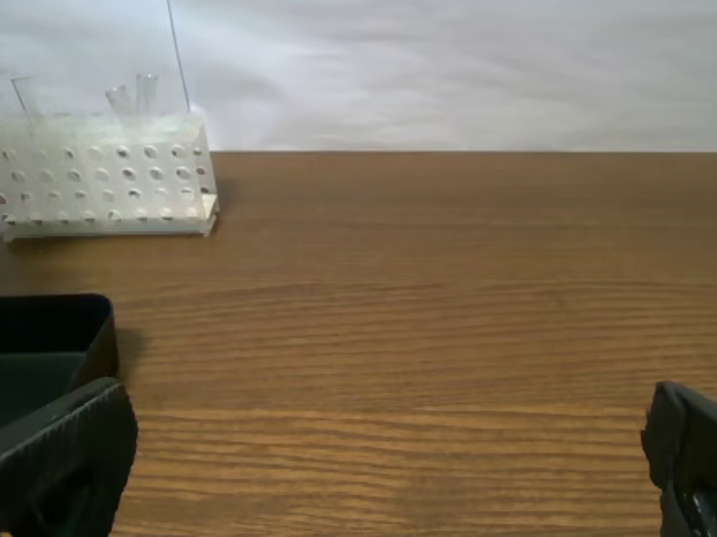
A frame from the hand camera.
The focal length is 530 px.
How much more must the gripper move forward for its fingers to be level with the rack seen at (91,173)?
[a] 33.4 cm
[b] 55.1 cm
a
Is the rack seen at (91,173) on the left or right of the gripper as seen in the photo?
[a] left
[b] right
a
